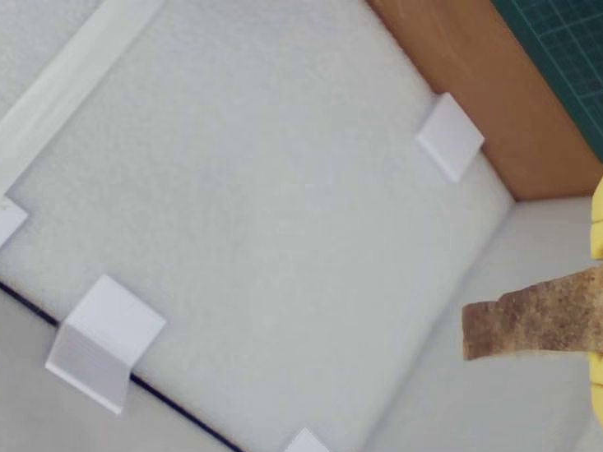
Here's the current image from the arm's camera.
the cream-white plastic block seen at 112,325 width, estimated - 0.075 meters
